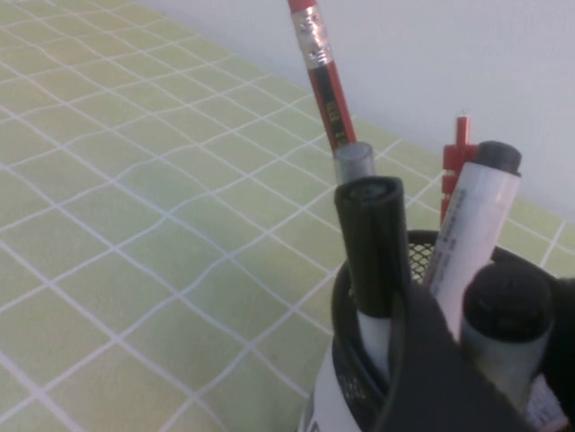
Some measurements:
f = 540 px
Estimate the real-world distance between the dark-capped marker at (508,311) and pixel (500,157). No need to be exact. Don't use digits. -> Three inches.
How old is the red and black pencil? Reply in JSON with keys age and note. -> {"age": null, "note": "can't tell the pencil's age from a photo"}
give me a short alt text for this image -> Pen holder on a checked tablecloth
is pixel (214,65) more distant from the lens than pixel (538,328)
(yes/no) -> Yes.
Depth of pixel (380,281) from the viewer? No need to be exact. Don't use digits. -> Five inches.
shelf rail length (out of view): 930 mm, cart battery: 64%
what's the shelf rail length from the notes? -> 930 mm
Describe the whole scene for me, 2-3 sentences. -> A round holder with a dark mesh-like inside stands on a green cloth with a grid of white lines. It's filled with markers and a red and black pencil, plus a red item at the back. A pale, plain surface is behind it, and dark blurry shapes, likely the gripper, show at the bottom right.
